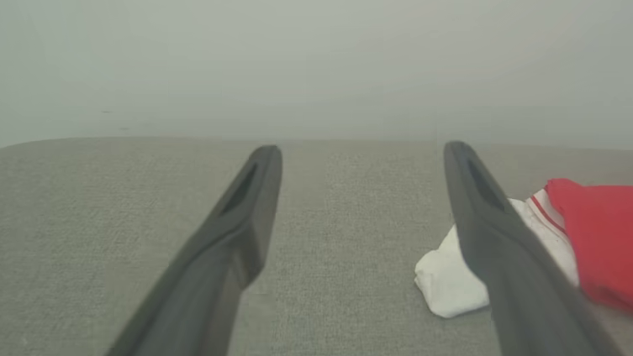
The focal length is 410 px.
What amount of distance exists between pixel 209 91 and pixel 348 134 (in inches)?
8.90

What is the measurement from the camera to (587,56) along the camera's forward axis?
0.587 meters

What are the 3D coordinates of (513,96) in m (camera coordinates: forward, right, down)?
(0.630, 0.322, -0.133)

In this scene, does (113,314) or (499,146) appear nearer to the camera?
(113,314)

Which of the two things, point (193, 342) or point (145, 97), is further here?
point (145, 97)

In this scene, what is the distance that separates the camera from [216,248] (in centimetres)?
8.0

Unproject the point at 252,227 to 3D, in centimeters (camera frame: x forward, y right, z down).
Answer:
(8.5, -1.2, 0.9)

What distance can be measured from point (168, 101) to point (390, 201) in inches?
17.47

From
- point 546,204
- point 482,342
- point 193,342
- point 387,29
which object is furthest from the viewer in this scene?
point 387,29

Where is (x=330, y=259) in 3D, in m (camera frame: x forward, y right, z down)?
(0.305, 0.011, 0.057)

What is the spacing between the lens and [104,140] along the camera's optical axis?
48.5 cm

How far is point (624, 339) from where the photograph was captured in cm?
24.2

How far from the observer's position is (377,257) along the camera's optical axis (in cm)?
30.5

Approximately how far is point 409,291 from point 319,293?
0.059 m

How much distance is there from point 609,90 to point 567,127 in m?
0.092

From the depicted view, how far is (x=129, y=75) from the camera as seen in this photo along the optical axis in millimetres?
647

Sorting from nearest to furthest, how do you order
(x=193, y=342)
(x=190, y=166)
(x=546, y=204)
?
(x=193, y=342) < (x=546, y=204) < (x=190, y=166)

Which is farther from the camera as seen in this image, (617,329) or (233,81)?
(233,81)

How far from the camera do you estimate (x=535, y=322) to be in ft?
0.190

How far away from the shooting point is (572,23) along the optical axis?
56.0cm

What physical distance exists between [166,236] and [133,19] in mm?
411

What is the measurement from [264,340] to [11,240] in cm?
21.2

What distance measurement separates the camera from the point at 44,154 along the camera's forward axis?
45.3cm
